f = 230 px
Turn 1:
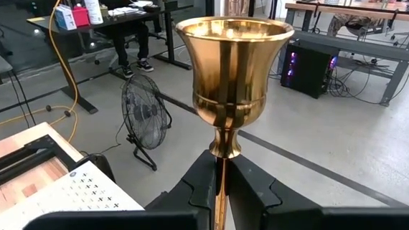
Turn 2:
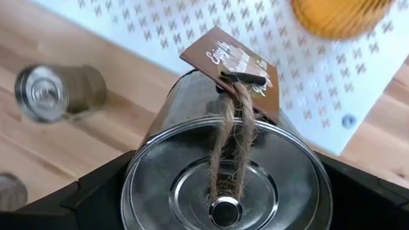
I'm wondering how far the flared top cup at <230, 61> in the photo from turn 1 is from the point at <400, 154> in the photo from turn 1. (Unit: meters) around 2.23 m
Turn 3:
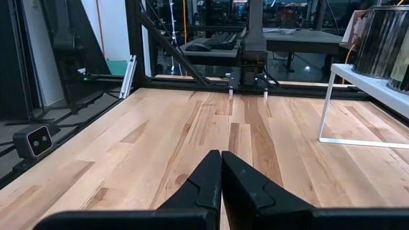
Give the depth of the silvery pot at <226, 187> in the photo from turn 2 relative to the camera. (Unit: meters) around 0.08 m
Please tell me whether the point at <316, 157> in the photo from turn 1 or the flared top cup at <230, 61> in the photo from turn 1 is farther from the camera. the point at <316, 157> in the photo from turn 1
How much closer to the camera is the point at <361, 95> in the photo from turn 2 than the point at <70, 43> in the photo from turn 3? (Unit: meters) 0.68 m
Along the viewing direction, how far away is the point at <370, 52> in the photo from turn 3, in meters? around 0.33 m
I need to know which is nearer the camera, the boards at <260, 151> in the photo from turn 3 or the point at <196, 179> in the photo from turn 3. the point at <196, 179> in the photo from turn 3
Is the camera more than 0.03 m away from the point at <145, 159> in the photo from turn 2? yes
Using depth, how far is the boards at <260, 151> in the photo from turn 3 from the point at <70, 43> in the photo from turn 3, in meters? around 0.80 m
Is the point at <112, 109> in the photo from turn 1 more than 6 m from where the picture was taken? no
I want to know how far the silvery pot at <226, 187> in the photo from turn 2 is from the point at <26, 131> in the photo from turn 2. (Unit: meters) around 0.46 m
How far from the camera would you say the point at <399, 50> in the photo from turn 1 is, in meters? around 2.08 m
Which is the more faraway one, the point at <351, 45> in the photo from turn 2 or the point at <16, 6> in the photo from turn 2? the point at <16, 6> in the photo from turn 2
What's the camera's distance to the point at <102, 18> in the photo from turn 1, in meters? around 2.12 m
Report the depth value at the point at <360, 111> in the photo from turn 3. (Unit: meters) around 0.63 m
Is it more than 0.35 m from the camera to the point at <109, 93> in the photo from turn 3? yes
